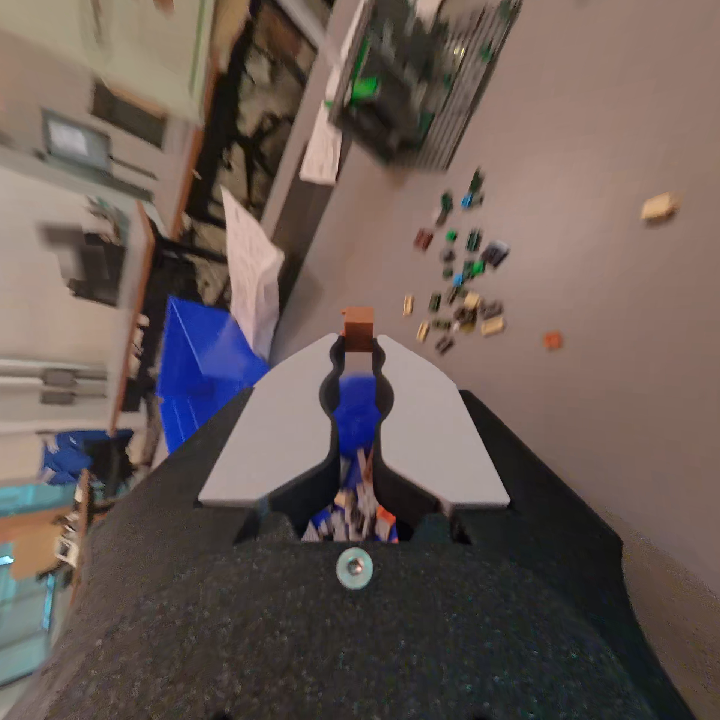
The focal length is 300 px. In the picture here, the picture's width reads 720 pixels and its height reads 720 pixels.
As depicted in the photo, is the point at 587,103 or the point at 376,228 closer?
the point at 587,103

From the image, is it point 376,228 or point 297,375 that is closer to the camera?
point 297,375

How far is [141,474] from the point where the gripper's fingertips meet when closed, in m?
4.439

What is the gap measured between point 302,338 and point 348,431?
0.191m

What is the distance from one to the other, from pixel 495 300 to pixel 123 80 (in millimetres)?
365

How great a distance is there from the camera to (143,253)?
4.570 ft

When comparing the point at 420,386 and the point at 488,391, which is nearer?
the point at 420,386

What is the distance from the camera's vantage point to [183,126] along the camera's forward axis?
1.386 meters

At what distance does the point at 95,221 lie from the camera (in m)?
3.428

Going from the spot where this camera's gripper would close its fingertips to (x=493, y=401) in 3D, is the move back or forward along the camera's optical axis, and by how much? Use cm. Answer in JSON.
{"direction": "forward", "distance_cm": 8.1}

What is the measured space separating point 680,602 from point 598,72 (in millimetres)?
310

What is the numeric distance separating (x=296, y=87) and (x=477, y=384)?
2707 mm

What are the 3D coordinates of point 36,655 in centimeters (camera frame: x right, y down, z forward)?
(-479.5, 437.8, 447.8)

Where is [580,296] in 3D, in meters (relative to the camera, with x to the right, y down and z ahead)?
(0.140, -0.041, 0.192)

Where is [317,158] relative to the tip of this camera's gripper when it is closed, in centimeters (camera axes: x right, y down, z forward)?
(-6.0, -27.9, 28.9)

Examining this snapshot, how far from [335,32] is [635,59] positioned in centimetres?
43.8

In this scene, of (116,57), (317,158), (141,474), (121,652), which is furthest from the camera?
(141,474)

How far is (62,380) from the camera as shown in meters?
3.906

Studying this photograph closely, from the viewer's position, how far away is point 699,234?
6.17 inches

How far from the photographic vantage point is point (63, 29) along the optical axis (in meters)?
0.240

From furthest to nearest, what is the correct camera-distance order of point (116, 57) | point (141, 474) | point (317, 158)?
1. point (141, 474)
2. point (317, 158)
3. point (116, 57)

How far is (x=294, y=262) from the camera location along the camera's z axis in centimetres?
46.3

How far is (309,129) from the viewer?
46.5cm

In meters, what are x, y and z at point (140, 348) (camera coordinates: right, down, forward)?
(-1.257, -0.068, 1.726)

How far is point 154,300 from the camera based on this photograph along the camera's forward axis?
1569 mm

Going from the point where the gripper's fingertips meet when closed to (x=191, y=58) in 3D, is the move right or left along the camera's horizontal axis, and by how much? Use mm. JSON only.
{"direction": "left", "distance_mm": 144}

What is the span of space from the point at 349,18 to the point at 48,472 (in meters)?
4.400
